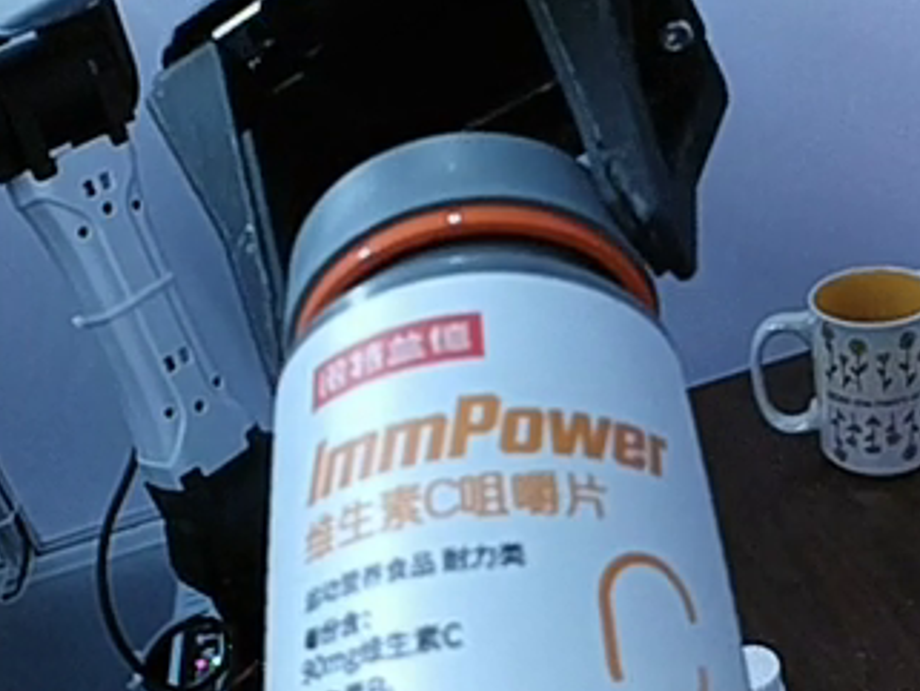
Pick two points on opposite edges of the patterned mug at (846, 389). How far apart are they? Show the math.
True size ≈ 13.3 cm
Edges: (846, 273), (846, 468)
Size in the image = 468 − 273 = 195 px
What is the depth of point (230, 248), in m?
0.15
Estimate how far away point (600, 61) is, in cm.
12.8
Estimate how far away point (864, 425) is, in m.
0.61
